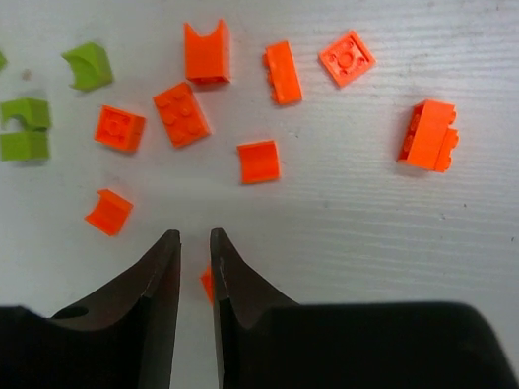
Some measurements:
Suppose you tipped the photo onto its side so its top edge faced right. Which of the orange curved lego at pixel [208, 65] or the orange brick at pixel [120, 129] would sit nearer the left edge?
the orange brick
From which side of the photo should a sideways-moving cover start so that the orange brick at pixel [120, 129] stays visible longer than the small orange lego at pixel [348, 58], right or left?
right
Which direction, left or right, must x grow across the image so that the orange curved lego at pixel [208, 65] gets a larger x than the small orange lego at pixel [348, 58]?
left
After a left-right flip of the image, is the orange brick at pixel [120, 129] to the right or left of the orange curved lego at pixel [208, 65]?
right
